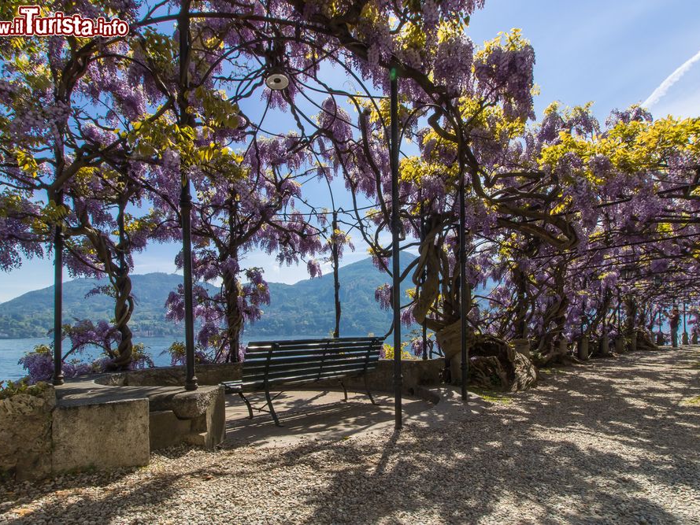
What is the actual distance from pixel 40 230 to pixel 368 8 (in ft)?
13.7

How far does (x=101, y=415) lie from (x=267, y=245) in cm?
659

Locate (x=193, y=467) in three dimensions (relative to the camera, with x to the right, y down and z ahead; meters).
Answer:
(-0.97, 1.26, 2.75)

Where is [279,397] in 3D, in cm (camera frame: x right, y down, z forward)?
(-86, 165, 543)

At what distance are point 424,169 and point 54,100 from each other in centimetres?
481

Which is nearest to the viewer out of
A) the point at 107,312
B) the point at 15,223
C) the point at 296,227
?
the point at 15,223

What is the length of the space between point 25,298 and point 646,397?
1787 inches

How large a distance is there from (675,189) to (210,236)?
23.5ft

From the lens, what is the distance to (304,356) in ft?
14.0

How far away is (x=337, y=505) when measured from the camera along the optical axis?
2.20m

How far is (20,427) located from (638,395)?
6.50m

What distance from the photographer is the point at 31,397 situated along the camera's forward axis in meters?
2.48

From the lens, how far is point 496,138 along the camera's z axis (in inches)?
258

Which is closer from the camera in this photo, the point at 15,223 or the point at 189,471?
the point at 189,471

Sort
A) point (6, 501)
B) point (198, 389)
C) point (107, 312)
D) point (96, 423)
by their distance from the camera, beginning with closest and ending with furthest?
1. point (6, 501)
2. point (96, 423)
3. point (198, 389)
4. point (107, 312)

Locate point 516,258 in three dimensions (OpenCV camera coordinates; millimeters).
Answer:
(3601, -85, 9430)

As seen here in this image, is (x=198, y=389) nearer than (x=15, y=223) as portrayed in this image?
Yes

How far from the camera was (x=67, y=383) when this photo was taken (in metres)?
3.63

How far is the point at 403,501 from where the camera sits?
2250mm

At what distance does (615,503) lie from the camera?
222 centimetres

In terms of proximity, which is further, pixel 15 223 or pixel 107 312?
pixel 107 312

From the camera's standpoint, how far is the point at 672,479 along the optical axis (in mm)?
2550

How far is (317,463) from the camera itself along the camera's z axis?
2.82m
